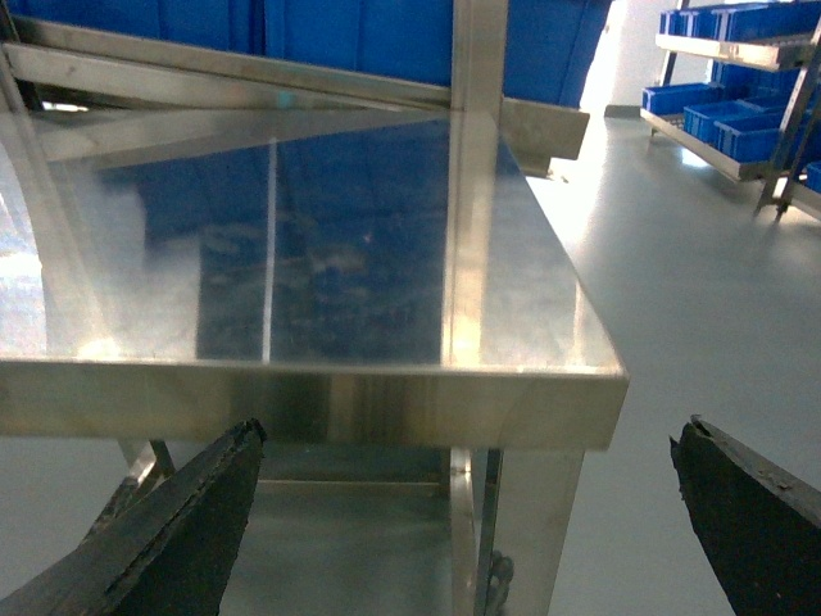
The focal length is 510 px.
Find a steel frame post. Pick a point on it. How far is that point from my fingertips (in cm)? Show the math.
Where the fingertips would meet: pixel (462, 433), depth ≈ 10.1 cm
Steel frame post: pixel (475, 77), depth ≈ 64.6 cm
Ahead = object depth - fingertip depth = 64.6 - 10.1 = 54.5 cm
Right of the fingertips ≈ 6.5 cm
Down from the fingertips ≈ -32.7 cm
Total distance = sqrt(ahead^2 + right^2 + down^2) = sqrt(54.5^2 + 6.5^2 + (-32.7)^2) = 63.9 cm
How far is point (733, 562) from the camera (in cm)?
8.6
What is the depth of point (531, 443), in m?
0.206
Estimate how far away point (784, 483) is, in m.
0.077
